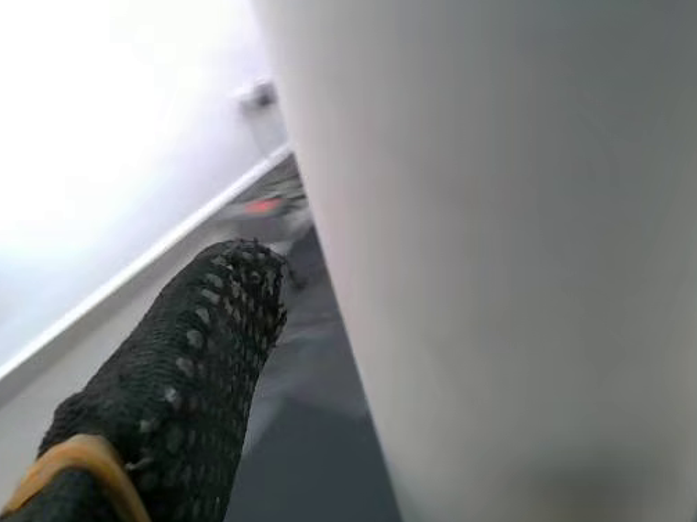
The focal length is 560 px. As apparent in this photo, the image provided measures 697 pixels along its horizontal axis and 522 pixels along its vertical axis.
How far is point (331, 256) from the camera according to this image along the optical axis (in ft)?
0.199

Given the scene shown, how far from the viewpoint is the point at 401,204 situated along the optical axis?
47 mm

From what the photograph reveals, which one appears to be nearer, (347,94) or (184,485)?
(347,94)

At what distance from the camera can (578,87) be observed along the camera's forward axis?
38 mm

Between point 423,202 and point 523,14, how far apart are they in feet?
0.053

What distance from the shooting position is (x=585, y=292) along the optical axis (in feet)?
0.147

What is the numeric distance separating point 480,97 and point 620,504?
46 millimetres

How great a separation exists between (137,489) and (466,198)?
4.8cm

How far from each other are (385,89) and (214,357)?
0.138 ft

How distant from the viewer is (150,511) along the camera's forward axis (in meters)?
0.064

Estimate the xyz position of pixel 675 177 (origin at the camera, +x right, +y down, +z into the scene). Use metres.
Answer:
(0.024, -0.006, 0.040)

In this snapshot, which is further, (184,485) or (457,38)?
(184,485)

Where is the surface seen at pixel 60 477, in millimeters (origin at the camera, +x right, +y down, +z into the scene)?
(-32, 24, 64)

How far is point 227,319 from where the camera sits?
7.7 cm

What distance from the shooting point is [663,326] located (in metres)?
0.046

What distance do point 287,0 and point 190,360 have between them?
0.042 m

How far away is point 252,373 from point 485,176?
0.050 metres

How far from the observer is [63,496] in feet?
0.208

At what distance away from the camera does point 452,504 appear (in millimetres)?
64

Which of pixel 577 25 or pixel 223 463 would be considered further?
pixel 223 463

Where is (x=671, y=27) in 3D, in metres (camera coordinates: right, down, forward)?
(0.021, -0.015, 0.035)
